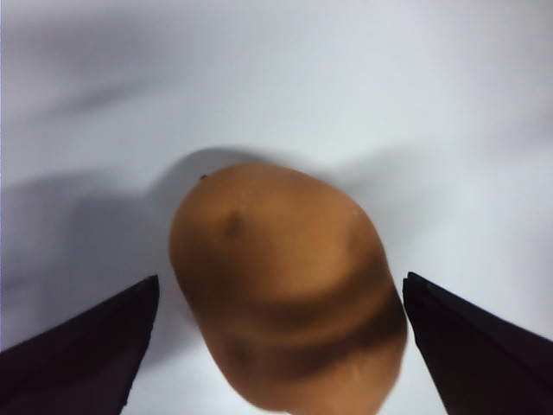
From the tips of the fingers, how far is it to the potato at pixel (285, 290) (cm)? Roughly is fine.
Close to 2 centimetres.
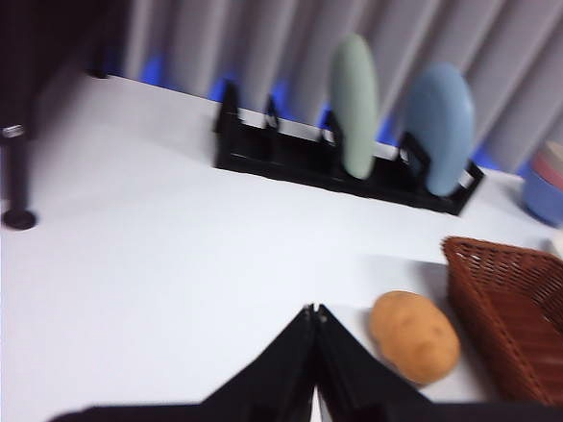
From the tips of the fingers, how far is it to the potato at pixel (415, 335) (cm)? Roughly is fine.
Close to 26 centimetres.
